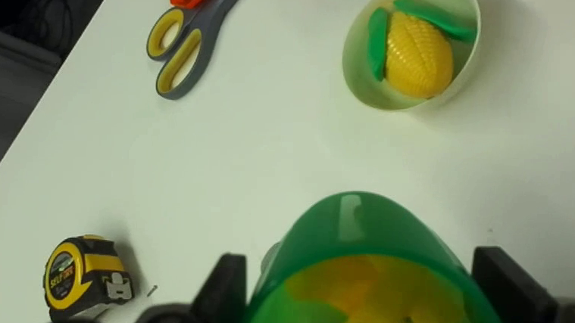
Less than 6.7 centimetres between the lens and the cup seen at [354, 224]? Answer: no
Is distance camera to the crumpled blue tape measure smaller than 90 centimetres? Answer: No crumpled blue tape measure in view, so I can't say.
